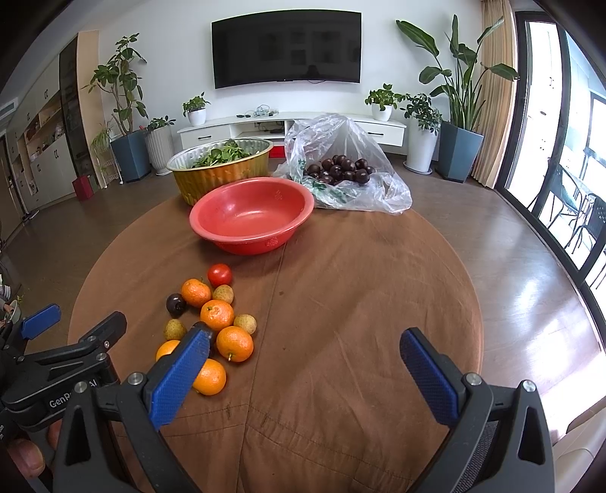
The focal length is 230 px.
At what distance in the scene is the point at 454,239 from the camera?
1.159m

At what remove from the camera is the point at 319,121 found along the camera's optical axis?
420 millimetres

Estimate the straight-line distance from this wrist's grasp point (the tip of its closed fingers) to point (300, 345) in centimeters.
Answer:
11.8

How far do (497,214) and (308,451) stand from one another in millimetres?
2162

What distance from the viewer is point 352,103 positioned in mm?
1754

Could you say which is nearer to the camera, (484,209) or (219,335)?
(219,335)

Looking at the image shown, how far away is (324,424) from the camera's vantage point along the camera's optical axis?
6.77 inches

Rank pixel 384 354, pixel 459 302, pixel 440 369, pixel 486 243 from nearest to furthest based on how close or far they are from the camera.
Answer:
pixel 440 369, pixel 384 354, pixel 459 302, pixel 486 243

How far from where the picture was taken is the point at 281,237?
31.6 cm

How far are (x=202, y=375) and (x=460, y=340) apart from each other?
0.286 meters

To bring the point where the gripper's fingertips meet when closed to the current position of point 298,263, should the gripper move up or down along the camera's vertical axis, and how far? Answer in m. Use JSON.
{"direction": "up", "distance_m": 0.036}

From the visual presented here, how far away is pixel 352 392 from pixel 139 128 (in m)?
2.726

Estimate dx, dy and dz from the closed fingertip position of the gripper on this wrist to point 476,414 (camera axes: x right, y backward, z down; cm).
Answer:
(5.3, 8.3, 1.1)

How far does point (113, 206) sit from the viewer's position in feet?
5.110

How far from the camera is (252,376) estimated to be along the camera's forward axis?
207 mm

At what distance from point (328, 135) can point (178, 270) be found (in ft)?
1.252

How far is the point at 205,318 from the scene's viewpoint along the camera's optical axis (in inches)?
8.92

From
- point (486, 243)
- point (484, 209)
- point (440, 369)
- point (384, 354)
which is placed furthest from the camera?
point (484, 209)

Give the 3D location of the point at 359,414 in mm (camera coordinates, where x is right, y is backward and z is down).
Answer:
(51, -178, 139)

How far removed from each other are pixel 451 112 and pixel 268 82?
1.689 metres

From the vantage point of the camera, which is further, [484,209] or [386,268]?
[484,209]

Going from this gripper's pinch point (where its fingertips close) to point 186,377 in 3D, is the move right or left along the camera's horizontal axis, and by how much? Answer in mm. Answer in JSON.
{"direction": "left", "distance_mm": 50}

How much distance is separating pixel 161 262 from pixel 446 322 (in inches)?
16.88

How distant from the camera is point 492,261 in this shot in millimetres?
1031

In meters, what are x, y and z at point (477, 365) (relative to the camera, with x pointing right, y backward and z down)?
(0.202, -0.196, 0.119)

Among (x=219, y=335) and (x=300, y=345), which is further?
(x=300, y=345)

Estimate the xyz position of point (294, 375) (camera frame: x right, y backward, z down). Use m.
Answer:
(-0.010, -0.210, 0.110)
